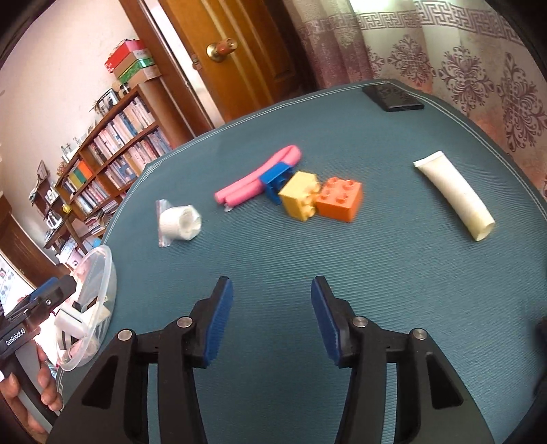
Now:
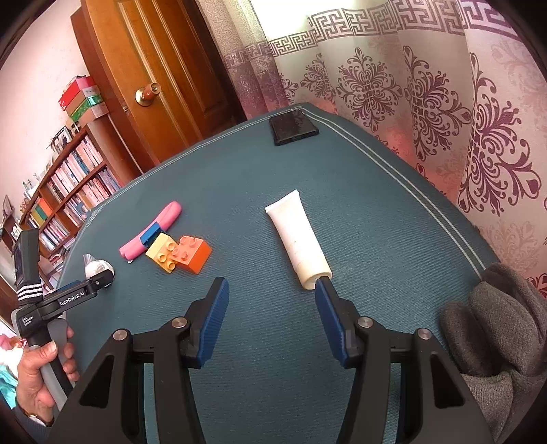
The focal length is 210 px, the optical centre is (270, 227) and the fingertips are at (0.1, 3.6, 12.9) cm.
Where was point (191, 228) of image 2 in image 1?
[322, 173]
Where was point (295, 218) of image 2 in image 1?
[453, 174]
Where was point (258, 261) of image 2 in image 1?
[419, 211]
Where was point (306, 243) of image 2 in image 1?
[474, 196]
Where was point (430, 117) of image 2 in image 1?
[524, 115]
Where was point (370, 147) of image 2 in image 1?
[474, 130]
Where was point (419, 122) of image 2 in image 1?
[514, 118]
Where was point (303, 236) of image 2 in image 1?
[468, 190]
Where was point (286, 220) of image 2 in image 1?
[446, 174]
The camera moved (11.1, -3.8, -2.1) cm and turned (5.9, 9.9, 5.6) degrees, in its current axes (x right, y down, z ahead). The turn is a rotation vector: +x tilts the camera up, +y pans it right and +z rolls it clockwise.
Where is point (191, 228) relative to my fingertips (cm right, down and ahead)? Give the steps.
Match in image 1: (322, 173)
Lens distortion: small
With the camera's turn undone = (322, 173) rotated by (-5.9, -9.9, -5.6) degrees = (280, 194)
Parallax in x = 280 - 191 = 89 px
Pixels from centre = 280 - 270 = 10 px
Depth = (focal length × move right - pixels from centre × move ahead) / parallax = (210 × 11.1 - 10 × (-2.1)) / 89 = (2331 - (-21)) / 89 = 2352 / 89 = 26.4 cm
Right of the camera ≈ -10.4 cm
Down from the camera ≈ 0.1 cm
Offset = (right, down, depth) - fingertips = (-10.4, 0.1, 26.4) - (0.1, 3.6, 12.9) = (-10.5, -3.5, 13.5) cm
Between the fingers? no
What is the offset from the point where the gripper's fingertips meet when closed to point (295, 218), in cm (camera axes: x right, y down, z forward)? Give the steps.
Match in image 1: (453, 174)
Lens distortion: too large to triangulate
Estimated depth ≈ 17.7 cm
Right of the camera = (x - centre x) × depth / focal length = (295 - 270) × 17.7 / 210 = 2.1 cm
Down from the camera = (y - centre y) × depth / focal length = (218 - 227) × 17.7 / 210 = -0.8 cm
Offset = (right, down, depth) - fingertips = (2.1, -0.8, 17.7) - (0.1, 3.6, 12.9) = (2.0, -4.4, 4.8) cm
Between the fingers? no
